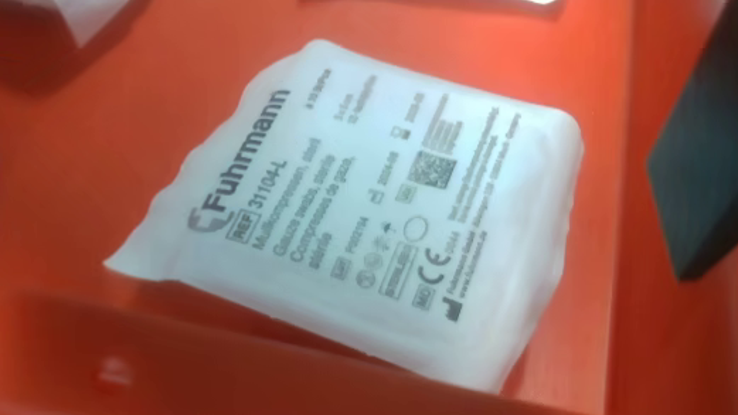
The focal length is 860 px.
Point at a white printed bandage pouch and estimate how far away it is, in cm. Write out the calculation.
Position in the image: (374, 204)
Edges: (202, 144), (563, 267)
Span in pixels = sqrt((563 - 202)^2 + (267 - 144)^2) = 381 px
True span: about 8.2 cm
Depth = focal length * true span / span in pixels = 860 * 8.2 / 381 = 18.5 cm
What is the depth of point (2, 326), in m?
0.10
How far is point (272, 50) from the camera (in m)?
0.24
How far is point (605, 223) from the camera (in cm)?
20.9
